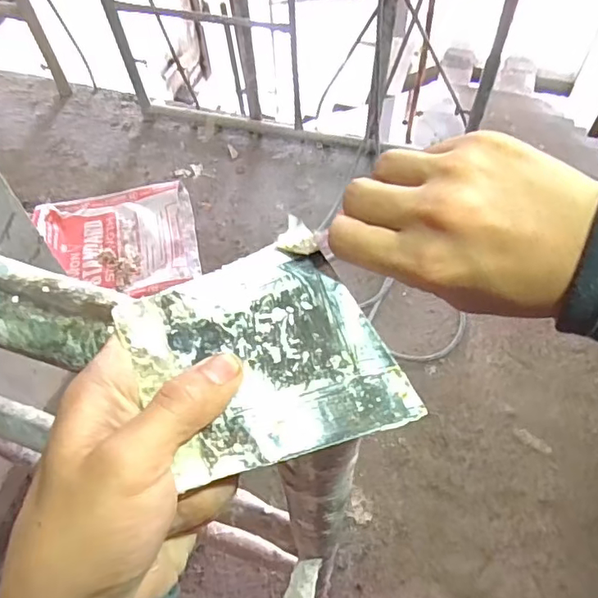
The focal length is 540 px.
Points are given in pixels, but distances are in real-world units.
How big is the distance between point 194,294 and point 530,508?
1.34 metres

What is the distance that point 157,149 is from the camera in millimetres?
1980

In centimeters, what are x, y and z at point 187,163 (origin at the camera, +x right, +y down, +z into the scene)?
(-40.3, -48.9, 193.6)

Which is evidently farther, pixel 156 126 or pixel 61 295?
pixel 156 126

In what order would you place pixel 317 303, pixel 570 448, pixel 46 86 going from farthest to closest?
pixel 46 86 > pixel 570 448 > pixel 317 303

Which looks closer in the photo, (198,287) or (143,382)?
(143,382)

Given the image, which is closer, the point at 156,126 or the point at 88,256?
the point at 88,256

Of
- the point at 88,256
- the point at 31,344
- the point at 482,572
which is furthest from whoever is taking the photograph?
the point at 88,256

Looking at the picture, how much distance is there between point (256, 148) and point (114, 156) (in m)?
0.53

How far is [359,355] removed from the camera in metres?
0.22

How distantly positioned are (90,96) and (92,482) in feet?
7.43

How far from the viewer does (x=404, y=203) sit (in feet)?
0.71

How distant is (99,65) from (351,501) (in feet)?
6.05

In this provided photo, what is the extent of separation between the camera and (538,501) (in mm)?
1322

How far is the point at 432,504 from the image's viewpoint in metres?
1.32

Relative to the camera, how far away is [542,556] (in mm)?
1249

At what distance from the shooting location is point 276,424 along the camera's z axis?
206mm

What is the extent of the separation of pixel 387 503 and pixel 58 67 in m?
1.93

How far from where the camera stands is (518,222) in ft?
0.68

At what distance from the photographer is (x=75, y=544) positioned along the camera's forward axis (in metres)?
0.17

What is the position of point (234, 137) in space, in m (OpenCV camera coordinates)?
(-0.239, -0.601, 1.993)

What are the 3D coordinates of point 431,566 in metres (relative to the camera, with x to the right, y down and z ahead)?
(0.309, 0.624, 1.252)

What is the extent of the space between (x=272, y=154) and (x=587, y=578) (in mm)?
1564
